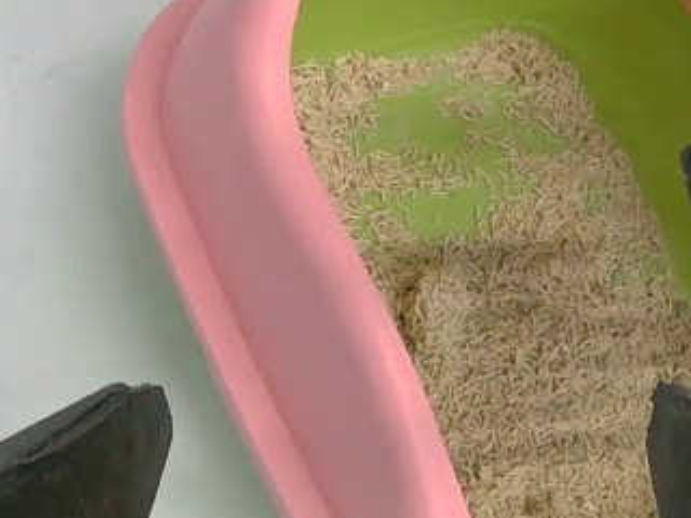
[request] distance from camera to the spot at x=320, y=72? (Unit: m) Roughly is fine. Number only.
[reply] 0.40
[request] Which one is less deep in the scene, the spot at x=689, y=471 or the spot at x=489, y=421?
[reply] spot at x=689, y=471
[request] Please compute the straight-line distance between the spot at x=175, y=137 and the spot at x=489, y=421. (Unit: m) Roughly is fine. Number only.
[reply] 0.19
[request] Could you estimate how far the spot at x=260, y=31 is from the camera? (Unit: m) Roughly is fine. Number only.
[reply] 0.24
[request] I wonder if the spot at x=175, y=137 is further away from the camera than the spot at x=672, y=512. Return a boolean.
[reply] true
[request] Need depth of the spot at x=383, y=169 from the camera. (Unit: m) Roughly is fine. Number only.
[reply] 0.40
